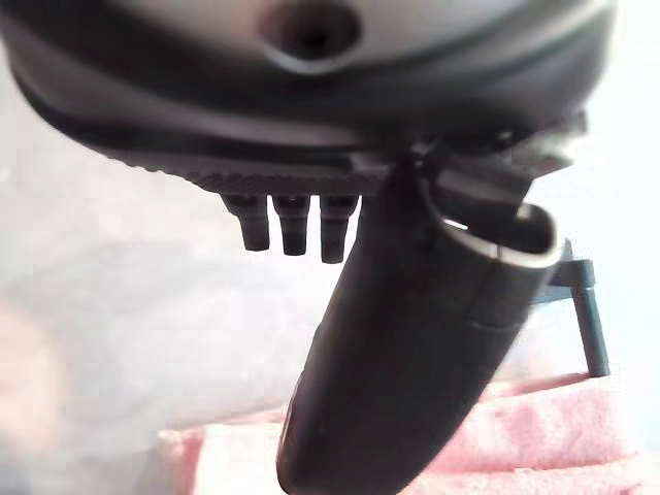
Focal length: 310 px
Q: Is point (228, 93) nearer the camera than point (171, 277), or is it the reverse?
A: Point (228, 93) is nearer.
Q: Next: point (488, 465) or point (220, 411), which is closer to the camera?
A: The closer one is point (488, 465).
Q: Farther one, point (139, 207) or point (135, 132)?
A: I'd go with point (139, 207).
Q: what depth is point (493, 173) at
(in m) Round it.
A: It's roughly 0.06 m from the lens.
